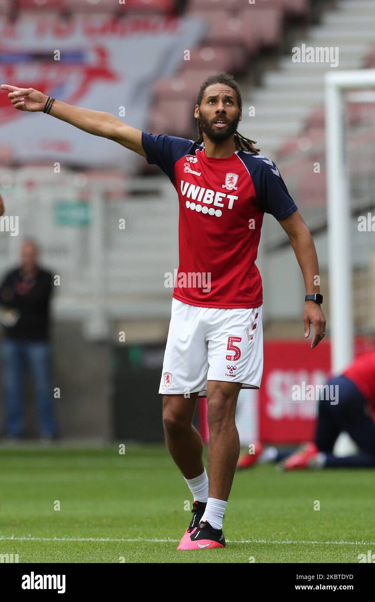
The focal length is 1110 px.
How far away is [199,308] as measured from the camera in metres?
5.45

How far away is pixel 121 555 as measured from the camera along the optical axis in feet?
16.4

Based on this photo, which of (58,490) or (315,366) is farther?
(315,366)

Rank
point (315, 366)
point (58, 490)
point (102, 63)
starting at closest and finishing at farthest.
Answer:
point (58, 490) → point (315, 366) → point (102, 63)

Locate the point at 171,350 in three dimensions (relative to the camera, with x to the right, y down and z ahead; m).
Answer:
(-0.08, 0.24, 5.48)

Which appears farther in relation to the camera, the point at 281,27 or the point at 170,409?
the point at 281,27

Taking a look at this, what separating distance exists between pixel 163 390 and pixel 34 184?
9772 mm

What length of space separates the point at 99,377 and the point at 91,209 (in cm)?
224

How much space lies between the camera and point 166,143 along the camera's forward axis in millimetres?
5570

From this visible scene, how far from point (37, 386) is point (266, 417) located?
116 inches

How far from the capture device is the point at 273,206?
212 inches

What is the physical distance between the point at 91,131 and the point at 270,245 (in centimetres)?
921

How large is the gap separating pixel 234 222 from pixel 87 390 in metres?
9.74

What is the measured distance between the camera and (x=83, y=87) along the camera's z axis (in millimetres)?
19141

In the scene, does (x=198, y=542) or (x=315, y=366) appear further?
(x=315, y=366)

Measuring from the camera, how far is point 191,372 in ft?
17.9

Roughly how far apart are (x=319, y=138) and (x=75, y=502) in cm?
1007

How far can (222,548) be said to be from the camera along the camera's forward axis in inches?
208

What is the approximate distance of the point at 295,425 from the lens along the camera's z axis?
44.3 feet

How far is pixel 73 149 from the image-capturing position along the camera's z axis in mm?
18312

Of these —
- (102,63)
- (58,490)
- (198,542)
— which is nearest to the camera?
(198,542)

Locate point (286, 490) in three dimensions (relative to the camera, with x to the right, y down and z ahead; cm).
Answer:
(78, 149, 877)
